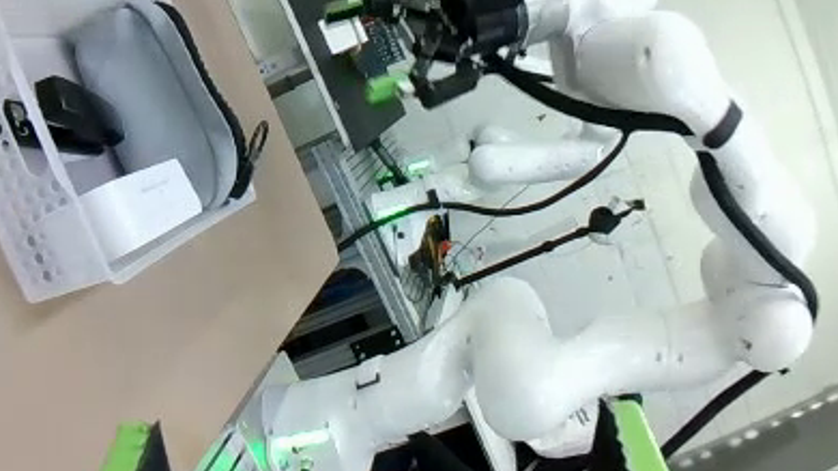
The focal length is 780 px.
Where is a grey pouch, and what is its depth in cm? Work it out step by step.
Location: (138, 61)
Edges: (96, 18), (234, 197)
Size in pixels = sqrt((234 - 96)^2 + (197 - 18)^2) = 226 px
Physical size: about 19.3 cm
Depth = focal length * physical size / size in pixels = 780 * 19.3 / 226 = 66.6 cm
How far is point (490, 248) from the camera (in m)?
3.122
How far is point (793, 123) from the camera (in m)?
3.057
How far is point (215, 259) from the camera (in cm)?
76.4
